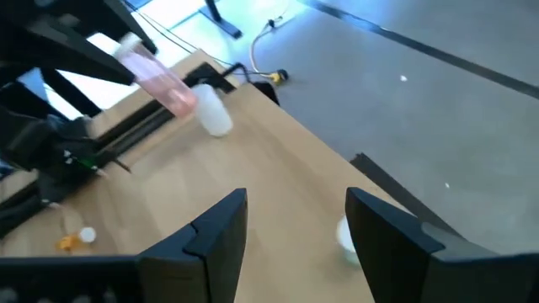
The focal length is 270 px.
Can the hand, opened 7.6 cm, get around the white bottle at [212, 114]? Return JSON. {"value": true}
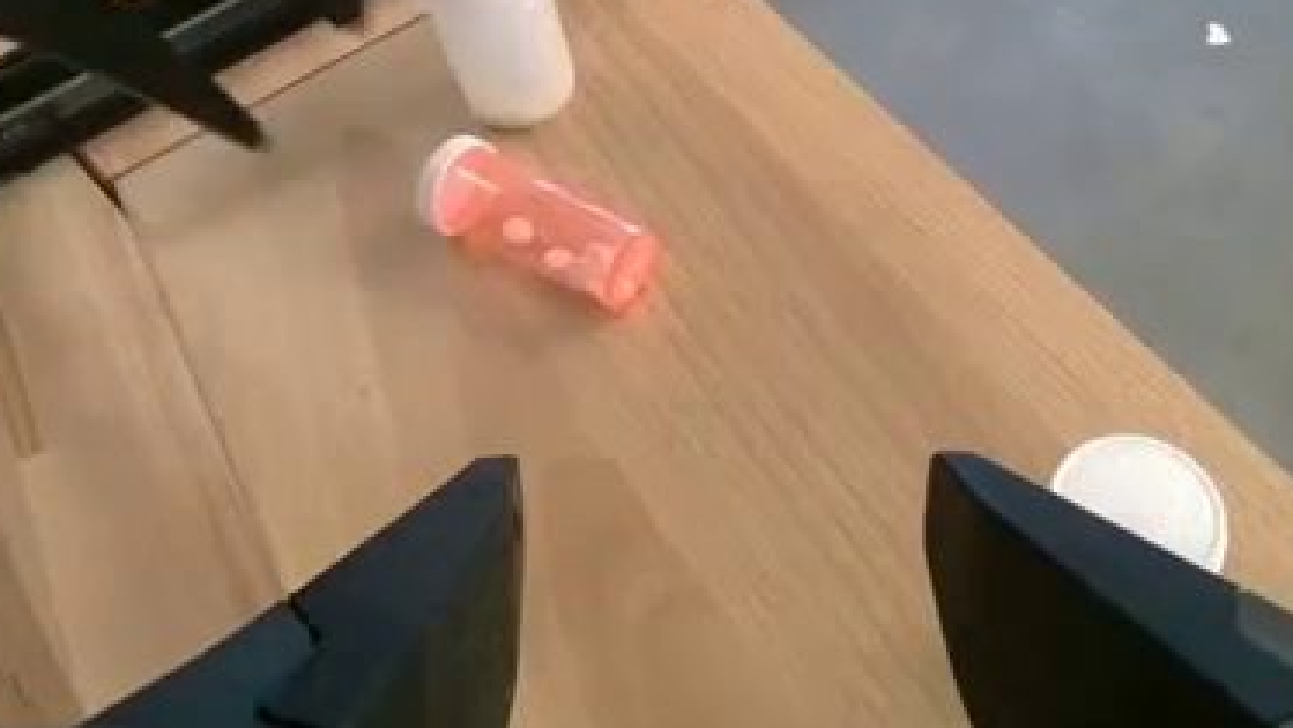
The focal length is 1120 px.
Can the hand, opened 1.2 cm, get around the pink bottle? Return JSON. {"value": false}
